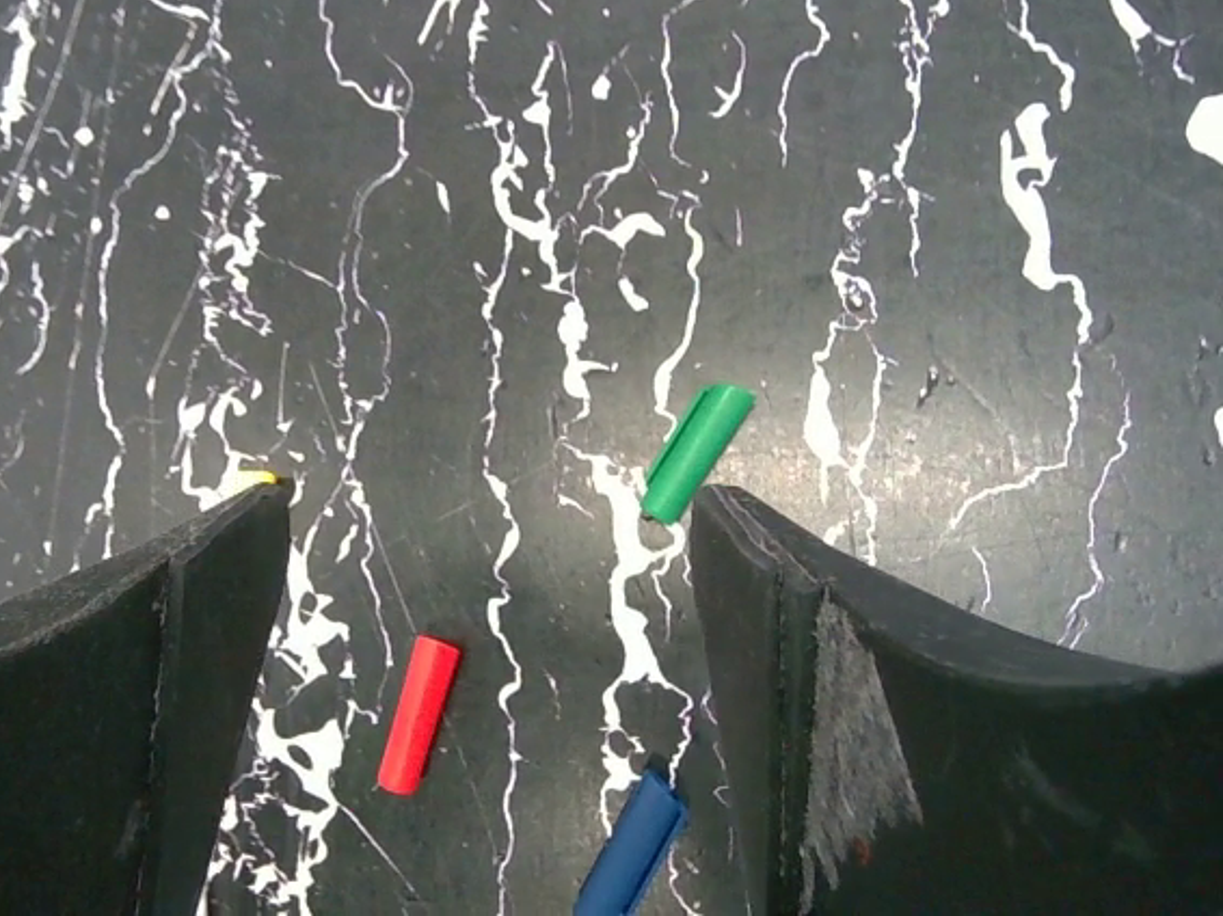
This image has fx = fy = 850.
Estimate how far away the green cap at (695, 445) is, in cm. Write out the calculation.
Actual size ~ 4.2 cm
Edge pixels: (648, 517), (735, 385)
Size in the image = sqrt((735 - 648)**2 + (517 - 385)**2) = 158 px
Depth = focal length * actual size / size in the image = 850 * 4.2 / 158 = 22.6 cm
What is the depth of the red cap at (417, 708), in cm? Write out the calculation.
Actual size ~ 4.2 cm
Edge pixels: (391, 792), (440, 640)
Size in the image = sqrt((440 - 391)**2 + (792 - 640)**2) = 160 px
Depth = focal length * actual size / size in the image = 850 * 4.2 / 160 = 22.3 cm
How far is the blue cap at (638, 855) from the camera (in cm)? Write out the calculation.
Actual size ~ 1.3 cm
Edge pixels: (611, 841), (658, 866)
Size in the image = sqrt((658 - 611)**2 + (866 - 841)**2) = 53 px
Depth = focal length * actual size / size in the image = 850 * 1.3 / 53 = 20.8 cm
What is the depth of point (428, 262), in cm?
26.5
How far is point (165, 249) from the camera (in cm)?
28.8
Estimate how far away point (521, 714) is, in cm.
23.5
